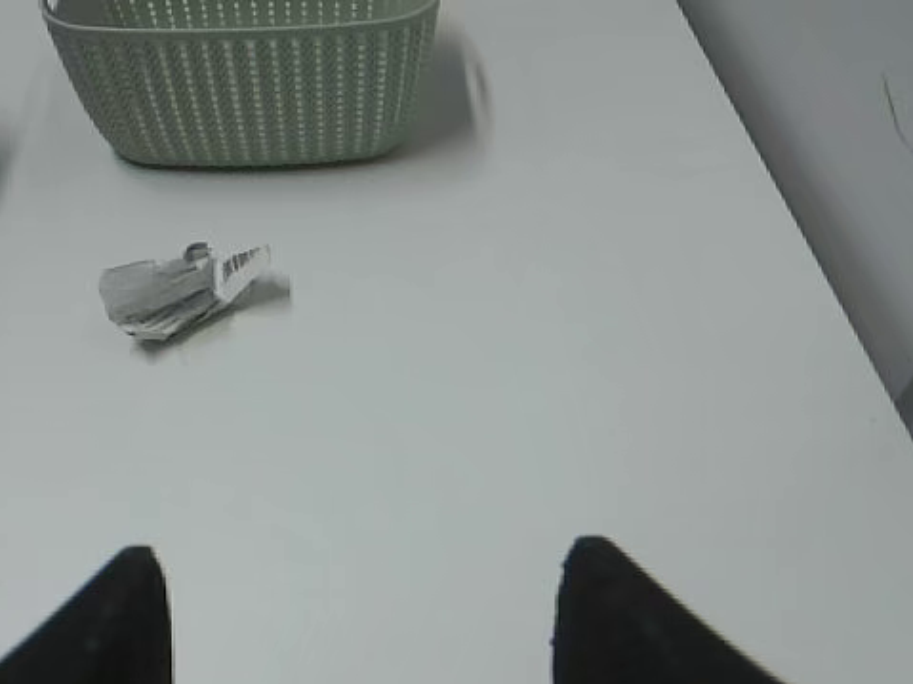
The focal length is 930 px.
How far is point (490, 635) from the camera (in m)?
0.34
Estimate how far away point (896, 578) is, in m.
0.36
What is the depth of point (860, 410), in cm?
40.6
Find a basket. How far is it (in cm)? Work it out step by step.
Pixel: (214, 84)
Opposite edges: (73, 83), (418, 83)
Apparent size = 418 - 73 = 345 px
Actual size ≈ 16.7 cm
Depth = focal length × actual size / apparent size = 930 × 16.7 / 345 = 45.0 cm
